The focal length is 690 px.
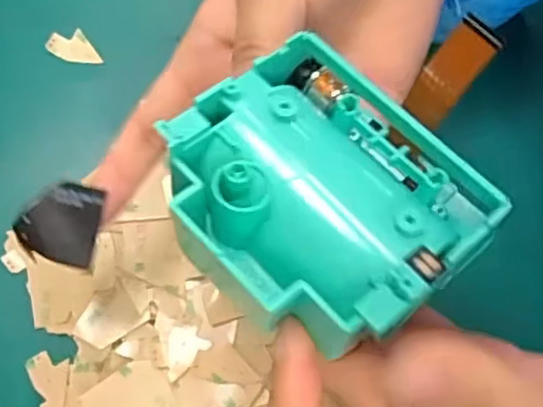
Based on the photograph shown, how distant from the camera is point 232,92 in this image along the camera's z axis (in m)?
0.180

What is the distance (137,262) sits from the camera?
11.20 inches

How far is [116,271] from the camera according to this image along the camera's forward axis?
282 millimetres

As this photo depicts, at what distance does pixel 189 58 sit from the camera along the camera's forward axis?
0.750 feet

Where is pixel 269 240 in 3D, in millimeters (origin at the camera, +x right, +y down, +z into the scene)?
(0, 9, 173)

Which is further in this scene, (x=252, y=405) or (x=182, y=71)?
(x=252, y=405)

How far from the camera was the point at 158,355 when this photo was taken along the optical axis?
0.886 feet

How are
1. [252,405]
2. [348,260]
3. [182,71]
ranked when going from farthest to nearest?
[252,405]
[182,71]
[348,260]

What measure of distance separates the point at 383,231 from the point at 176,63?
0.101 metres

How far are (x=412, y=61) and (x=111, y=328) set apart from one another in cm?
15.4

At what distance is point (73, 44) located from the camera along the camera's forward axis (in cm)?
32.2

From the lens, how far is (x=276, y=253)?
6.77 inches

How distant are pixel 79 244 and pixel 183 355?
0.063 m

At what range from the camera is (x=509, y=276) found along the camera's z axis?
329 mm

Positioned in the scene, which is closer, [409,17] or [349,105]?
[349,105]

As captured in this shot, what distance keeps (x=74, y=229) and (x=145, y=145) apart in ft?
0.126

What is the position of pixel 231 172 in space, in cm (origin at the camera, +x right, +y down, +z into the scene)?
(-1.0, -0.8, 17.3)

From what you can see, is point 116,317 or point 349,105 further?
point 116,317

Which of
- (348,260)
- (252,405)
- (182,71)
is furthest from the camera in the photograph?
(252,405)

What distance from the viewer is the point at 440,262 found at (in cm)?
16.4

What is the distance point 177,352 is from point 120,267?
0.043 meters

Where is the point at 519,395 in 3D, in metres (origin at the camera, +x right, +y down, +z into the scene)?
(0.056, 0.043, 0.158)

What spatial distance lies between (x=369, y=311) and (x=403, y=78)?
105mm
